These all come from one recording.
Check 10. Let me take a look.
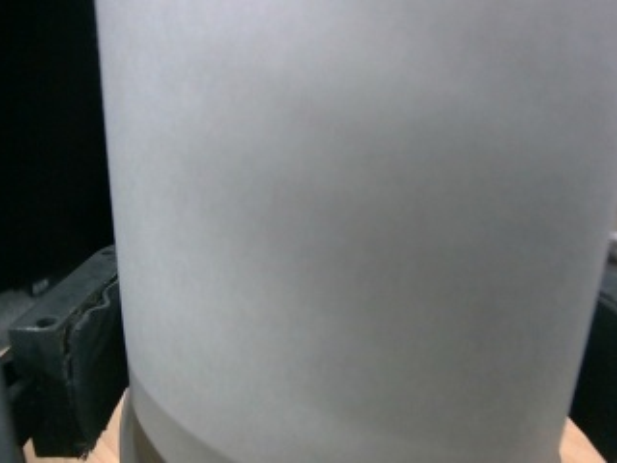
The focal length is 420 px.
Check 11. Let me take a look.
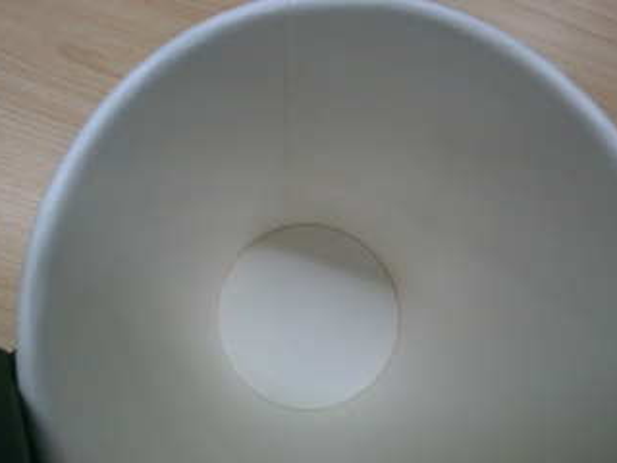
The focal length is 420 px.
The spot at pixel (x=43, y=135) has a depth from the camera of seventeen centimetres.
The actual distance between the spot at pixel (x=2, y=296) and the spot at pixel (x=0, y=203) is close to four centimetres.
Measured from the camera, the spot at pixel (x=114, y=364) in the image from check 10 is seven centimetres away.
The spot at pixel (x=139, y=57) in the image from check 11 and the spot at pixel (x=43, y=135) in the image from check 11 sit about five centimetres from each other.
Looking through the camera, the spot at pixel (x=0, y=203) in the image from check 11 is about sixteen centimetres away.
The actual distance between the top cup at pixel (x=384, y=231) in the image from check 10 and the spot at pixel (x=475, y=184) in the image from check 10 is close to one centimetre.
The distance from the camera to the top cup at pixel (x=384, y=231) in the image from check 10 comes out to five centimetres.
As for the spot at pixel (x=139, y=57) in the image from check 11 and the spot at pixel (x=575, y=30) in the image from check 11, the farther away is the spot at pixel (x=575, y=30) in the image from check 11.
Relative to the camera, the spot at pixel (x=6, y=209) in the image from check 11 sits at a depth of sixteen centimetres.
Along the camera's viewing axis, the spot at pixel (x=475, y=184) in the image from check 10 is four centimetres out.
